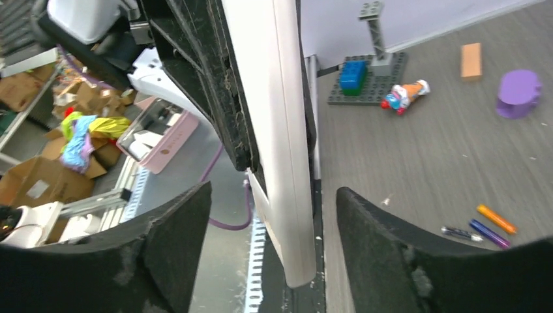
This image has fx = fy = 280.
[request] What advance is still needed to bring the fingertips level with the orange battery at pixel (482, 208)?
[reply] 9 centimetres
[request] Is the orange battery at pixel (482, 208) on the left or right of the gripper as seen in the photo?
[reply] Right
